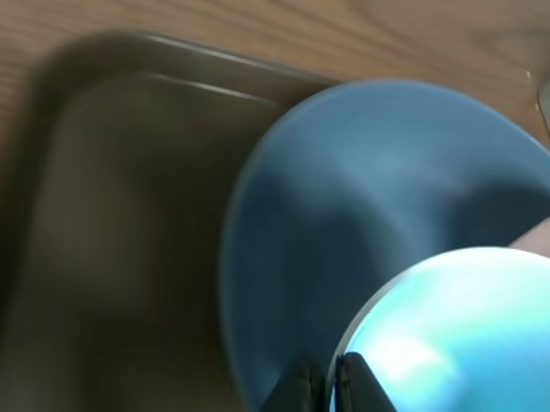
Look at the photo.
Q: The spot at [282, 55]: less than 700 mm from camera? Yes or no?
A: yes
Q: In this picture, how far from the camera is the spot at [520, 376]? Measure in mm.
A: about 126 mm
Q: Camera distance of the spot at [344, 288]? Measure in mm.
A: about 213 mm
